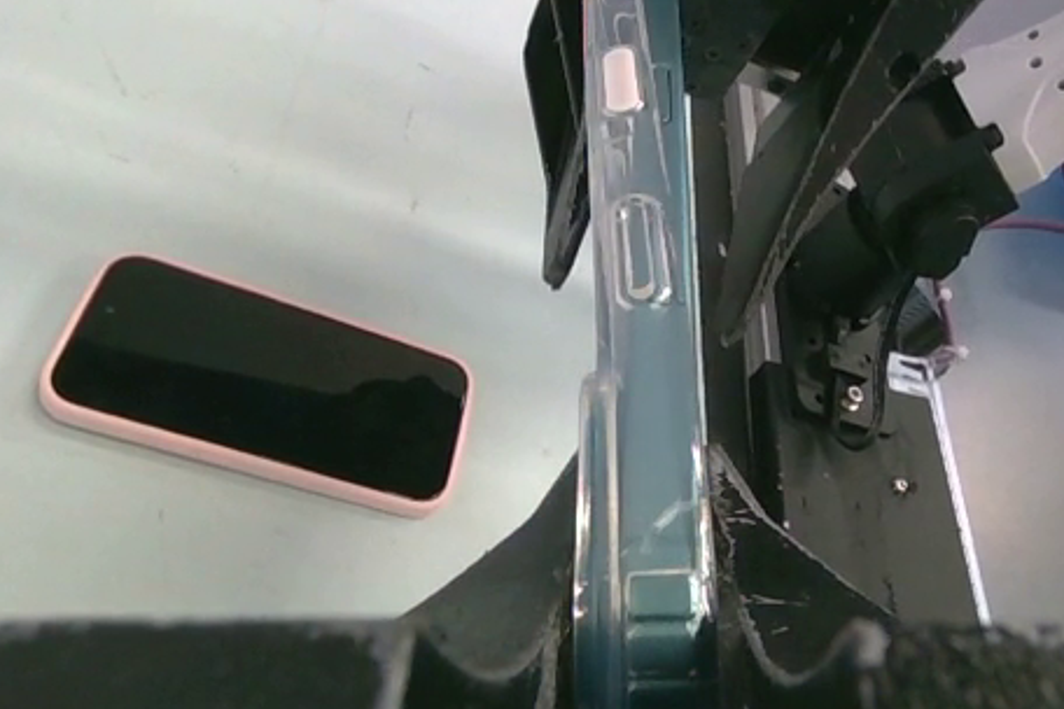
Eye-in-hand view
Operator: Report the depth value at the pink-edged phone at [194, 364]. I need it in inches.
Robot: About 13.6 inches
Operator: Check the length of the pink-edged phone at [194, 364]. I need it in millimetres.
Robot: About 151 millimetres
